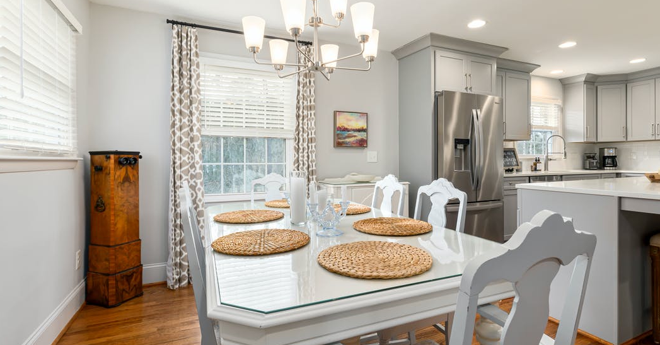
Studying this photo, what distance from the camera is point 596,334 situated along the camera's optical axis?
211 cm

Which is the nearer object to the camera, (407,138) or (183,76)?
(183,76)

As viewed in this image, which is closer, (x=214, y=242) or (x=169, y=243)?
(x=214, y=242)

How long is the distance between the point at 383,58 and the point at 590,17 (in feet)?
6.98

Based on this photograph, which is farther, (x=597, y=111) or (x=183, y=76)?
(x=597, y=111)

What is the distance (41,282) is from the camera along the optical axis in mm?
2113

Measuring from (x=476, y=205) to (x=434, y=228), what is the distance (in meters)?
2.40

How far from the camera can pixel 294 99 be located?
12.5 ft

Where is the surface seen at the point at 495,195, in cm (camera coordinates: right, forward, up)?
(197, 404, -28)

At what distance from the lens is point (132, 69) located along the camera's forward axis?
10.6ft

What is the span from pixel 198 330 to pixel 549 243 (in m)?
2.35

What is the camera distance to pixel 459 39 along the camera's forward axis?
385 cm

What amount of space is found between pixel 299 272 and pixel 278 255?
0.74 ft

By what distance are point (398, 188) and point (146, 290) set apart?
2.41m

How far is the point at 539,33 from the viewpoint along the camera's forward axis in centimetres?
365

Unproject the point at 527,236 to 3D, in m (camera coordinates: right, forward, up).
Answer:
(0.37, 0.64, -0.12)

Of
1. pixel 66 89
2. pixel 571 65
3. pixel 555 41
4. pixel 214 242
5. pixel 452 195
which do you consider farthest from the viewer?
pixel 571 65

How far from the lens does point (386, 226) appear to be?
178cm

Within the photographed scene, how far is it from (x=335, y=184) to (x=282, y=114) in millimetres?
955

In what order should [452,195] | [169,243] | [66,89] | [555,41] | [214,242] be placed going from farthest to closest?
1. [555,41]
2. [169,243]
3. [66,89]
4. [452,195]
5. [214,242]

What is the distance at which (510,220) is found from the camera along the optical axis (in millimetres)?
4216

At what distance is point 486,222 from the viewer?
398cm

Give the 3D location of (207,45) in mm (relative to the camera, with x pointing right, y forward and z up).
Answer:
(-1204, 3474, 1253)
